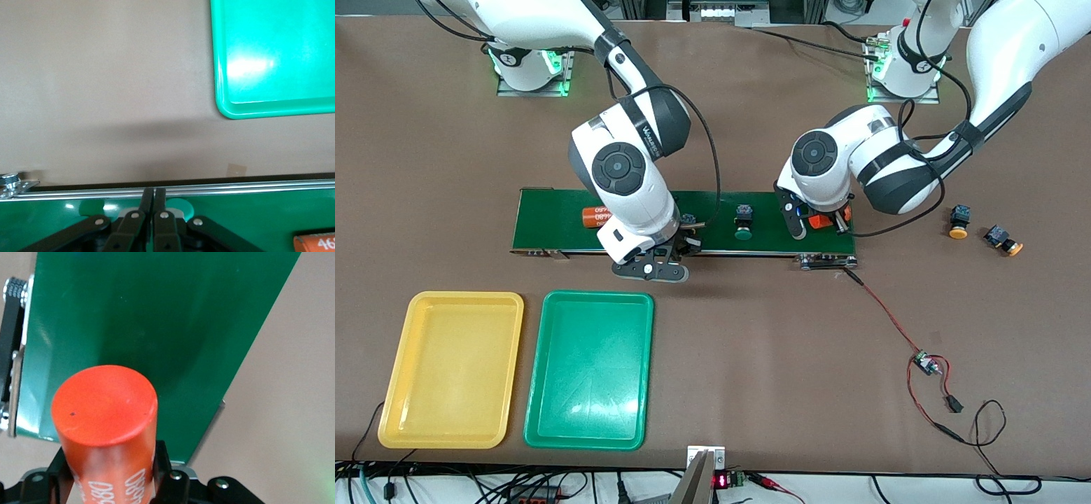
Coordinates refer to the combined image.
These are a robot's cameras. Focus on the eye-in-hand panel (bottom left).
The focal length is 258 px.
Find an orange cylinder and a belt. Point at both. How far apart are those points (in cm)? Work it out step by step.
Orange cylinder: pixel (105, 407), depth ≈ 11.0 cm
Belt: pixel (168, 281), depth ≈ 15.3 cm
Gap across the image ≈ 7.5 cm
Depth gap = 15.3 - 11.0 = 4.3 cm
Straight-line distance = sqrt(gap across the image^2 + depth gap^2) = sqrt(7.5^2 + 4.3^2) = 8.6 cm
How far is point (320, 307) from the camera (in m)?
0.241
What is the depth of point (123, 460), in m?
0.106
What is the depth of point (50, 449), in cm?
30.9
